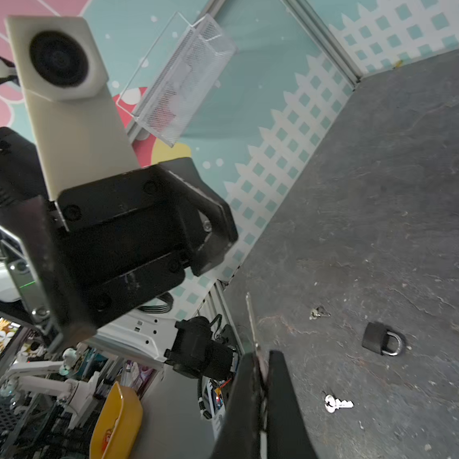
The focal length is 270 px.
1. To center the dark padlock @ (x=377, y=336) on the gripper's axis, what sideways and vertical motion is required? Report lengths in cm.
right 14.8 cm, down 19.8 cm
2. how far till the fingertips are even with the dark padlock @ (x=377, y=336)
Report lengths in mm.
185 mm
